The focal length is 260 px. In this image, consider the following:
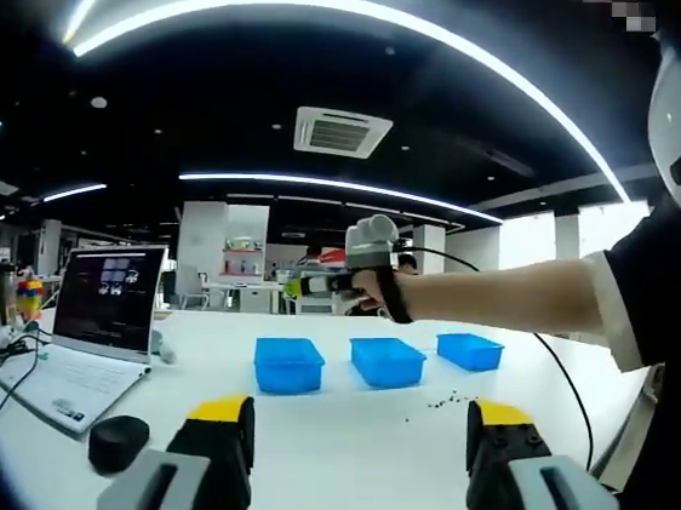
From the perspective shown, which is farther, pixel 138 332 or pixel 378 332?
pixel 378 332

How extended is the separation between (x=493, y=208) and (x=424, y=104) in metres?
2.90

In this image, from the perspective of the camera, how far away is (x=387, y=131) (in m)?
2.38

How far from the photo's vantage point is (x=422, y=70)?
1.57 m

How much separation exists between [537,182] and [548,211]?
0.88m

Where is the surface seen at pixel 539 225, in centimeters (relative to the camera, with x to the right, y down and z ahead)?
(345.5, -62.9, 345.6)

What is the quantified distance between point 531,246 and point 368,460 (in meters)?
4.73

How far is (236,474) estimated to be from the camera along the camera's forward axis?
5.5 centimetres

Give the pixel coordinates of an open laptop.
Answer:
(89, 336)

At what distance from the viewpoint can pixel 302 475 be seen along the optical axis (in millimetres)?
179

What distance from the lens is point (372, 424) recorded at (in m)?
0.29

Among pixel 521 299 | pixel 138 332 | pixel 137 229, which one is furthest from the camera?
pixel 137 229

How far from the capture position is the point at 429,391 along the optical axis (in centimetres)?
38.6

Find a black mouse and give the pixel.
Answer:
(119, 442)

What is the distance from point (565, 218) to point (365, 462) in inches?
183.68

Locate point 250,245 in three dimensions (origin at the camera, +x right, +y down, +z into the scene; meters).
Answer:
(-1.489, -0.183, 4.039)

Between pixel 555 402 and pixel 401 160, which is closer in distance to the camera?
pixel 555 402

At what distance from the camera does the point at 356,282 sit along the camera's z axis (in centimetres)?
34.6

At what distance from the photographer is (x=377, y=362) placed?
16.52 inches
